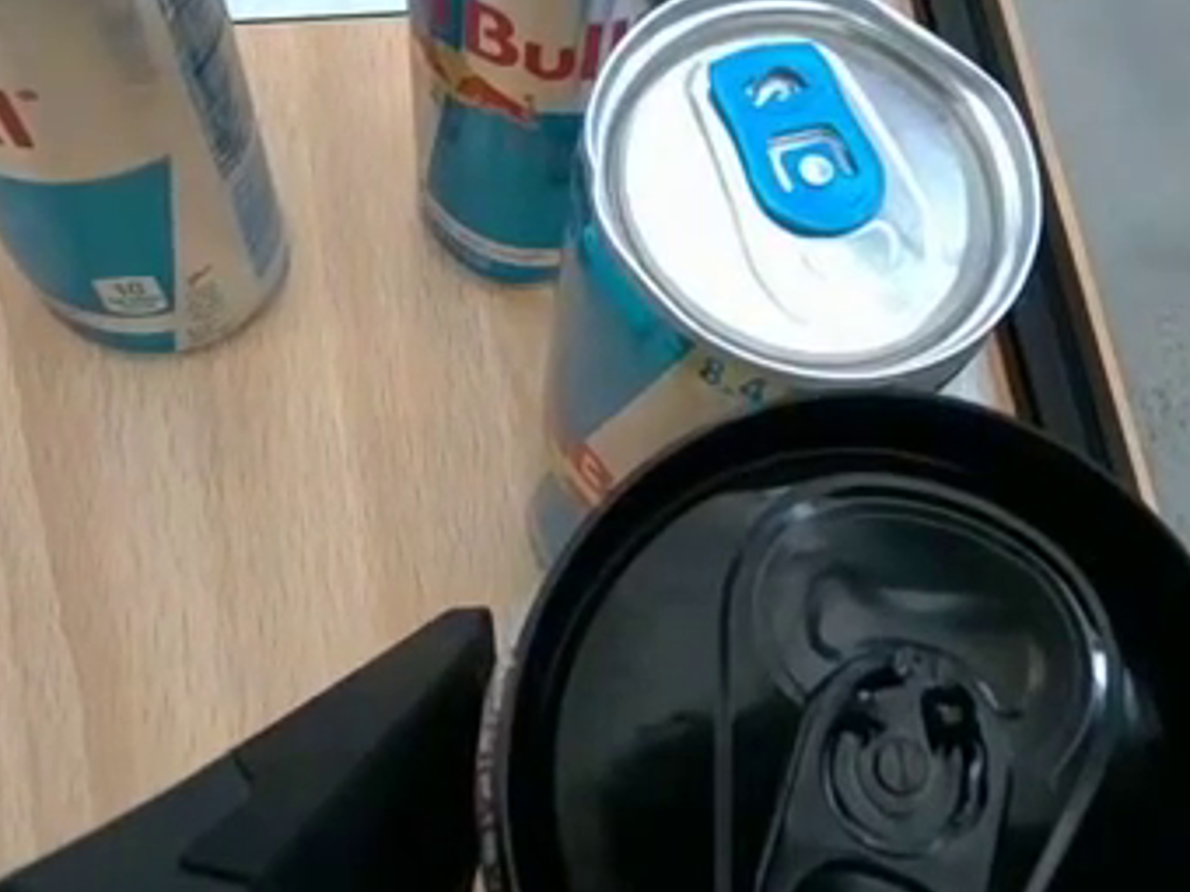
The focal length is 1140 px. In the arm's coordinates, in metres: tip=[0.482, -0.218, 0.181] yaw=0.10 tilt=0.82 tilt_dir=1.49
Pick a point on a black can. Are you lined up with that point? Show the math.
Black can: pixel (869, 729)
Going straight down, the gripper lands at: (817, 680)
Gap right in the image ≈ -0.004 m
Gap up in the image ≈ -0.011 m
Image right, in the arm's axes = (cos(yaw), sin(yaw)) = (cos(0.10), sin(0.10)) = (0.995, 0.100)
Image up, in the arm's axes = (-sin(yaw), cos(yaw)) = (-0.100, 0.995)
Move = gap right · image right + gap up · image up = -0.004 · (0.995, 0.100) + (-0.011) · (-0.100, 0.995) = (-0.003, -0.011) m
New position = tip + move = (0.482, -0.218) + (-0.003, -0.011) = (0.479, -0.229) m
Distance to move = √((-0.003)² + (-0.011)²) = 0.011 m
Lined up (within 0.02 m)? 0.011 < 0.02, so yes
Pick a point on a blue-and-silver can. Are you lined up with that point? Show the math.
Blue-and-silver can: pixel (796, 155)
Going straight down, the gripper lands at: (817, 680)
Gap right in the image ≈ -0.003 m
Gap up in the image ≈ 0.058 m
Image right, in the arm's axes = (cos(yaw), sin(yaw)) = (cos(0.10), sin(0.10)) = (0.995, 0.100)
Image up, in the arm's axes = (-sin(yaw), cos(yaw)) = (-0.100, 0.995)
Move = gap right · image right + gap up · image up = -0.003 · (0.995, 0.100) + 0.058 · (-0.100, 0.995) = (-0.009, 0.057) m
New position = tip + move = (0.482, -0.218) + (-0.009, 0.057) = (0.473, -0.161) m
Distance to move = √((-0.009)² + 0.057²) = 0.058 m
Lined up (within 0.02 m)? 0.058 ≥ 0.02, so no
